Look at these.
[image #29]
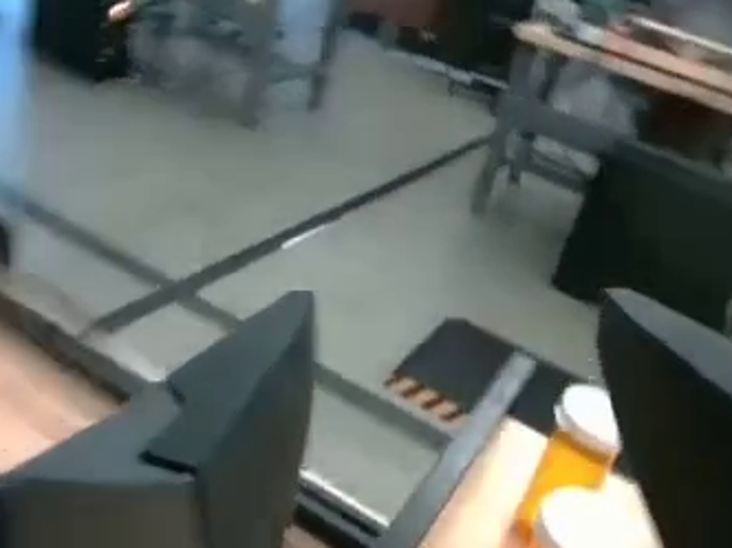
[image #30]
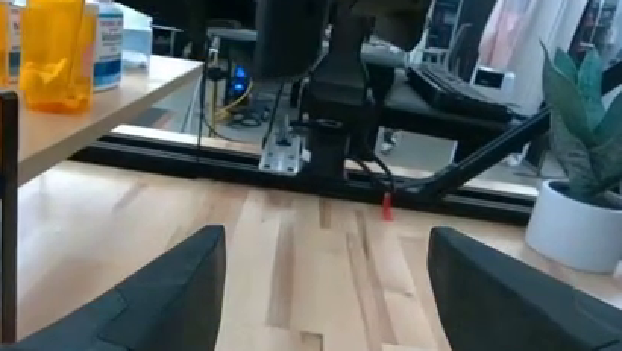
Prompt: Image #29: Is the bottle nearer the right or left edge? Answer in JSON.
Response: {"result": "right"}

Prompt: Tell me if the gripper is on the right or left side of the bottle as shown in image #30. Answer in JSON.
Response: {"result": "right"}

